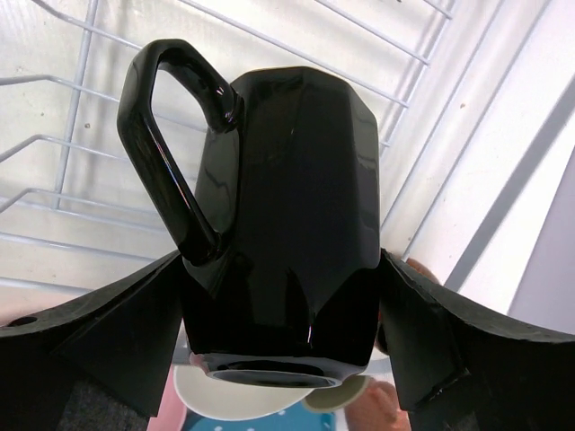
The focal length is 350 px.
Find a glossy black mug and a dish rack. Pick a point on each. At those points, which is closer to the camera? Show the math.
Glossy black mug: pixel (276, 231), depth ≈ 10.9 cm
Dish rack: pixel (436, 66), depth ≈ 25.8 cm
Compare the depths: 10.9 < 25.8
Answer: glossy black mug
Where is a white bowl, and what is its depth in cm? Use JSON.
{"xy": [214, 399], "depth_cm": 26.7}
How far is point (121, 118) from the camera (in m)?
0.098
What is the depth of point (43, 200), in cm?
22.1
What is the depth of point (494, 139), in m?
0.304
